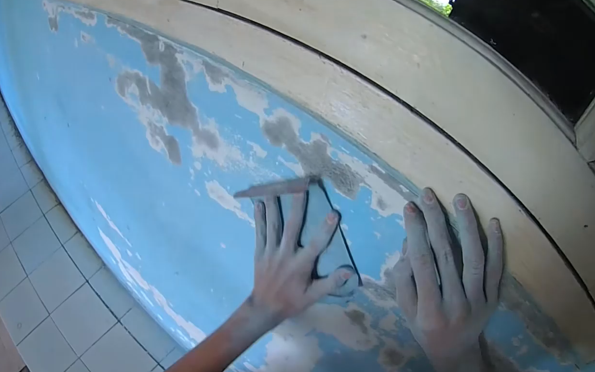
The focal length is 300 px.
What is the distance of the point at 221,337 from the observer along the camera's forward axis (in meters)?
0.311

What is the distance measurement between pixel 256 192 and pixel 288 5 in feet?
0.597

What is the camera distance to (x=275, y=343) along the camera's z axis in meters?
0.511

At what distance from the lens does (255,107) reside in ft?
0.865

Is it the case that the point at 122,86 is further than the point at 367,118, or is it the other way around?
the point at 122,86

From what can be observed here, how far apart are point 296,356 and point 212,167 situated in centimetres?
38.2

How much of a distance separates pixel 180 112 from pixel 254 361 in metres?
0.620

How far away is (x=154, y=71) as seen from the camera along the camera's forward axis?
316 millimetres

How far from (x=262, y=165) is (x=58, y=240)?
1771mm

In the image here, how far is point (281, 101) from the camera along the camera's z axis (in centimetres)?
24.6

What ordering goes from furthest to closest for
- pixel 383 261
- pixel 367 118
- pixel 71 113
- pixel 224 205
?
1. pixel 71 113
2. pixel 224 205
3. pixel 383 261
4. pixel 367 118

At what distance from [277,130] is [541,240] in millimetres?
239

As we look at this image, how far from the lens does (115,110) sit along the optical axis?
16.42 inches

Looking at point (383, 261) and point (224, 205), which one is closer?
point (383, 261)

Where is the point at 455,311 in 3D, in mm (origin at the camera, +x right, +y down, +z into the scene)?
(118, 87, 181)

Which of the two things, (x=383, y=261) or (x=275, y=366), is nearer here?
(x=383, y=261)

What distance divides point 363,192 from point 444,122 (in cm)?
9.2

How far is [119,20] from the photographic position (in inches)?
11.89

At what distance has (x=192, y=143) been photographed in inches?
13.57

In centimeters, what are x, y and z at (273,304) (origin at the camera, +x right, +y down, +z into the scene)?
(-2.7, 13.6, 32.4)

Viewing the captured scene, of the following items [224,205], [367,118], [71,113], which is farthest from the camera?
[71,113]

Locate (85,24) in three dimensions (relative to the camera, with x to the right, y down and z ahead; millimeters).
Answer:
(-344, -294, 352)

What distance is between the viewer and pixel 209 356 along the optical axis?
0.986ft
